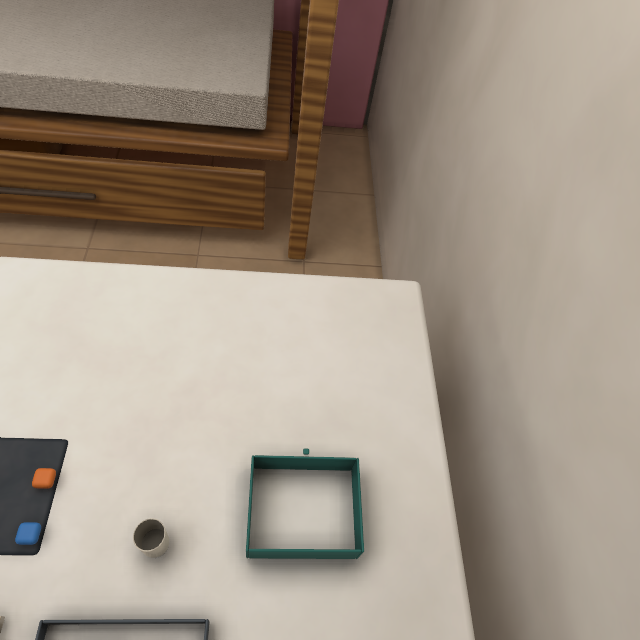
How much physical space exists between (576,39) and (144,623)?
1.062 meters

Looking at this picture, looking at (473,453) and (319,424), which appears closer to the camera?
(319,424)

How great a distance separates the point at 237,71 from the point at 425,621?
1.584 m

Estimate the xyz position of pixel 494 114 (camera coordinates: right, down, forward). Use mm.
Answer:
(366, -431, 1091)

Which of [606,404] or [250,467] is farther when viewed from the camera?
[250,467]

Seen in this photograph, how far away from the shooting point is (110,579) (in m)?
0.743

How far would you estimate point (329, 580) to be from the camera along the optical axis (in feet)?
2.537

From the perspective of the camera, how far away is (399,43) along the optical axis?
201.1cm

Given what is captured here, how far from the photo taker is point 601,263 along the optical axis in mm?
712

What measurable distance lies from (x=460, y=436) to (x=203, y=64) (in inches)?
53.93

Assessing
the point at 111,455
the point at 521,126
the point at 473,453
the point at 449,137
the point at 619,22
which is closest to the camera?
the point at 619,22

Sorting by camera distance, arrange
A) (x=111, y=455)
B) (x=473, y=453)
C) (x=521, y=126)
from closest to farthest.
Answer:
(x=111, y=455)
(x=521, y=126)
(x=473, y=453)

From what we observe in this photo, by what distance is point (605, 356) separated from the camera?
69.4cm

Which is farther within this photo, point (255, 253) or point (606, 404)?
point (255, 253)

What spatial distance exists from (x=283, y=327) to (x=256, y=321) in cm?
5.4

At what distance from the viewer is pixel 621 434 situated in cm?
65.5

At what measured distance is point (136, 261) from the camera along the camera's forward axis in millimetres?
2005

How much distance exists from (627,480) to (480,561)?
19.82 inches

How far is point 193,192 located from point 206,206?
0.250ft

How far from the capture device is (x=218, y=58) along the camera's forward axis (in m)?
1.689

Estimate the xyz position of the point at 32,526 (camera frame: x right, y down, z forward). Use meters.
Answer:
(-0.416, 0.299, 0.752)

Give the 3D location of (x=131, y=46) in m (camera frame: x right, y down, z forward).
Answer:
(-0.607, -0.880, 1.673)

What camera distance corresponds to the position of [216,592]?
29.46 inches
